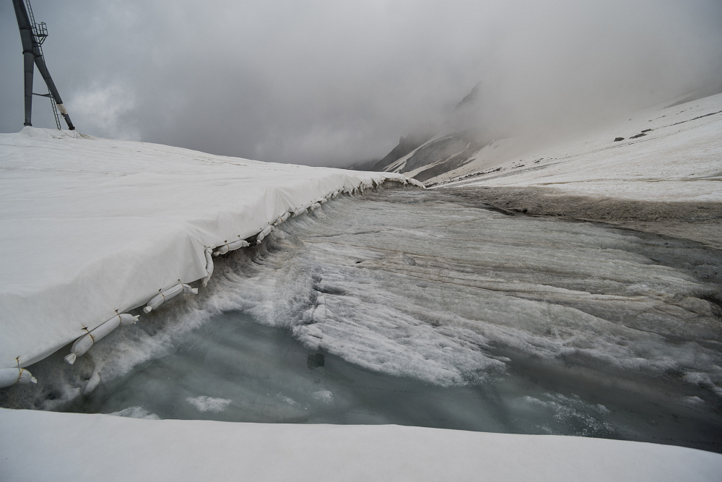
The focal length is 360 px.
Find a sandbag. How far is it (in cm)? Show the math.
Location: (98, 335)
Edges: (65, 357), (138, 315)
Size in pixels = √((138 − 65)² + (357 − 315)²) = 84 px
Actual size ≈ 90.0 cm
Distance = focal length × actual size / size in pixels = 360 × 90.0 / 84 = 385.7 cm
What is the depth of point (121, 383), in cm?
385.5
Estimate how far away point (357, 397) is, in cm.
393.7
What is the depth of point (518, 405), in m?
3.88
